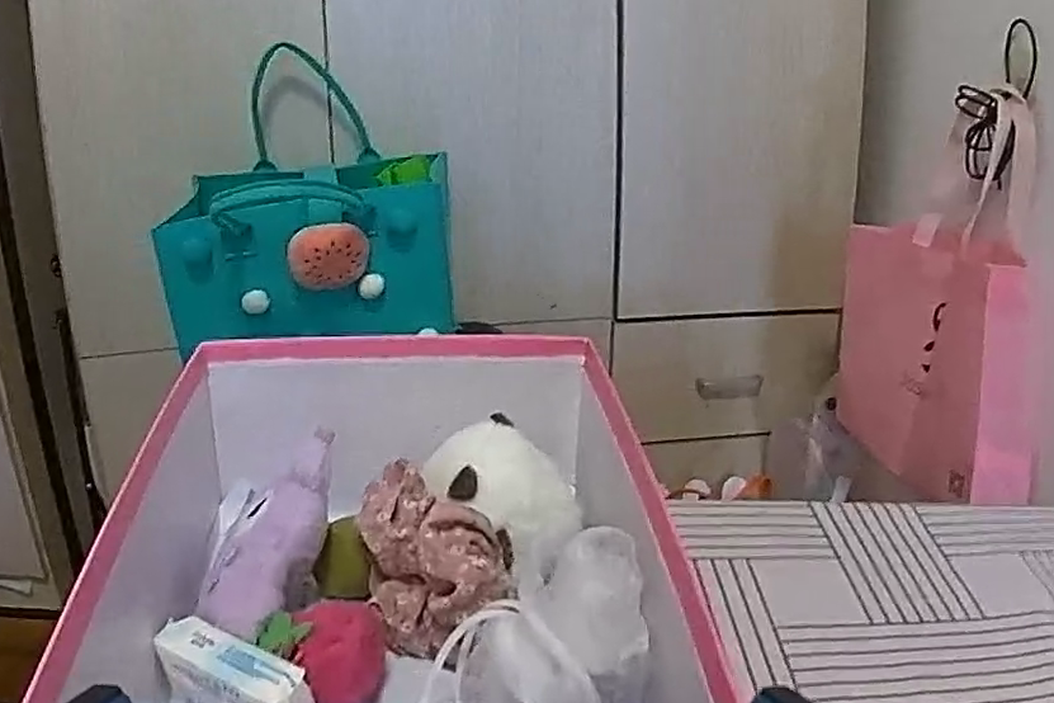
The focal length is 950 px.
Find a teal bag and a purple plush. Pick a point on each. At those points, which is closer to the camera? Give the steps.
Teal bag: pixel (221, 254), depth ≈ 93.2 cm
Purple plush: pixel (270, 546), depth ≈ 42.0 cm
Compare the depths: 42.0 < 93.2
Closer: purple plush
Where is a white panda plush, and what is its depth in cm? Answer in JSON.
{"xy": [488, 466], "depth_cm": 44.6}
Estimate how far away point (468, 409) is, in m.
0.49
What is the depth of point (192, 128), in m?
1.05
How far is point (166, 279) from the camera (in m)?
0.94
